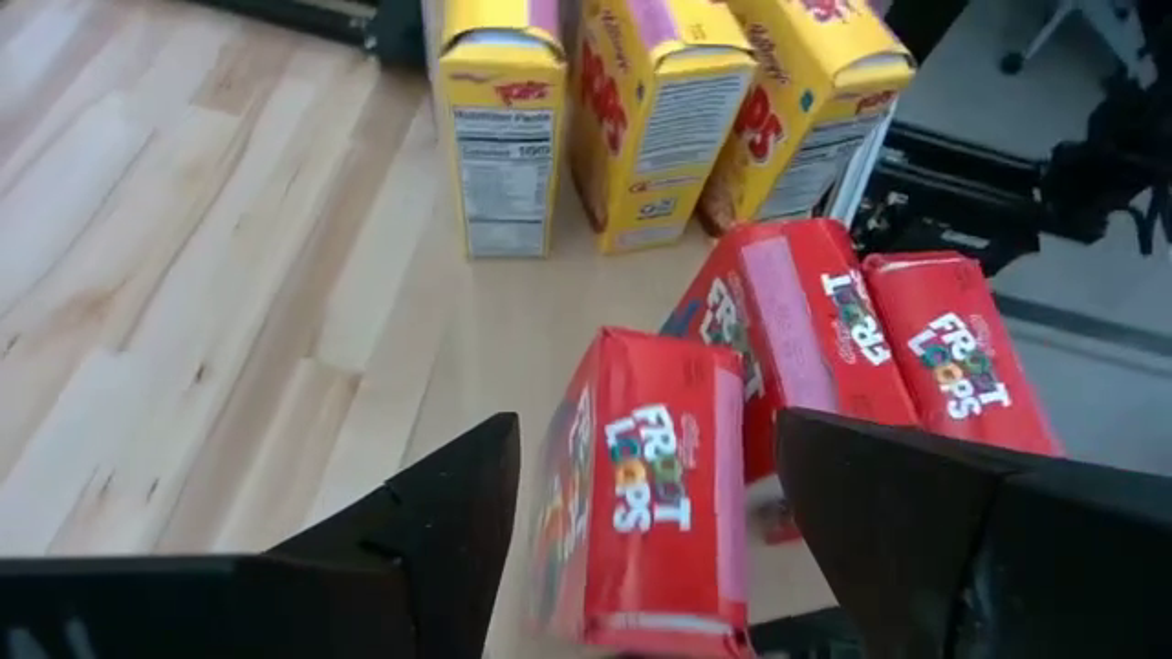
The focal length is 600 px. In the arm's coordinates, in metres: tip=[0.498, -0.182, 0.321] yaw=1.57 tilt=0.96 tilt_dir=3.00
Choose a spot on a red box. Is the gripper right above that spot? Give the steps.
Red box: at (640, 495)
Spot straight below the gripper: (612, 490)
Error right in the picture ≈ 0.007 m
Error up in the picture ≈ 0.000 m
Picture right, in the arm's axes = (cos(yaw), sin(yaw)) = (cos(1.57), sin(1.57)) = (0.001, 1.000)
Picture up, in the arm's axes = (-sin(yaw), cos(yaw)) = (-1.000, 0.001)
Move = error right · picture right + error up · picture up = 0.007 · (0.001, 1.000) + 0.000 · (-1.000, 0.001) = (0.000, 0.007) m
New position = tip + move = (0.498, -0.182) + (0.000, 0.007) = (0.498, -0.175) m
Length of the move = √(0.000² + 0.007²) = 0.007 m
Lined up (within 0.02 m)? 0.007 < 0.02, so yes
